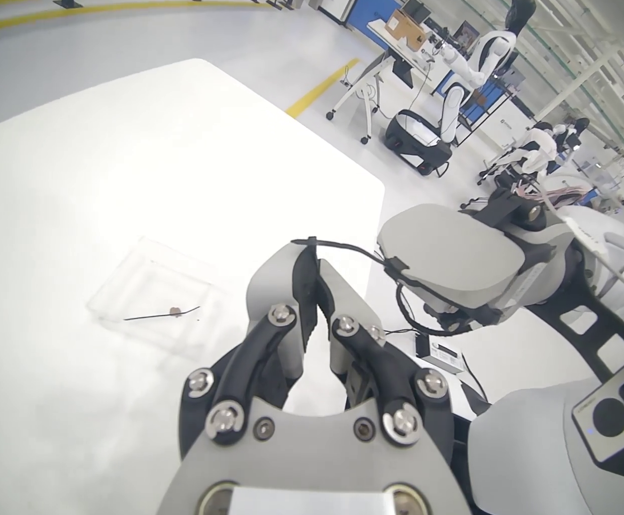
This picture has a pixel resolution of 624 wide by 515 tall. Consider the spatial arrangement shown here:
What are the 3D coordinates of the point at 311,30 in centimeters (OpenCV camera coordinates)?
(-2.2, -359.3, 366.5)

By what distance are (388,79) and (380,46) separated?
6.800ft

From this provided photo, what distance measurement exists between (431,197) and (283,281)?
8.841ft

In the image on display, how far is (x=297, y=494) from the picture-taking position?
49 mm

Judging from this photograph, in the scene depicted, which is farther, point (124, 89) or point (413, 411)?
point (124, 89)

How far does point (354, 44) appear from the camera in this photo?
4.500 meters

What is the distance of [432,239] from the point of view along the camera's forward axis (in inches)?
4.25

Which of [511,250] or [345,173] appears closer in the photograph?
[511,250]

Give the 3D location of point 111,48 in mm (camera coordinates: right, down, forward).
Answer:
(-1304, -1356, 1439)

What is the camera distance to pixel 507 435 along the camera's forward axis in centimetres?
30.7

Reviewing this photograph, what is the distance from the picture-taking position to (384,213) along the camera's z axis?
6.232ft

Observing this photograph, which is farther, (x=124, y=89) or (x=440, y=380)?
(x=124, y=89)

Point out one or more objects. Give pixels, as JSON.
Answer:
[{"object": "tie", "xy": [342, 245]}]

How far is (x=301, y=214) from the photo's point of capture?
1.536 ft

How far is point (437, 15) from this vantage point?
399.1 cm

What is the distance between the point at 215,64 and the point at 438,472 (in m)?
2.592

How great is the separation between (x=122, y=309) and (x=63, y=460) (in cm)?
13.6

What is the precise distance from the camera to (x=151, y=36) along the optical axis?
170.3cm
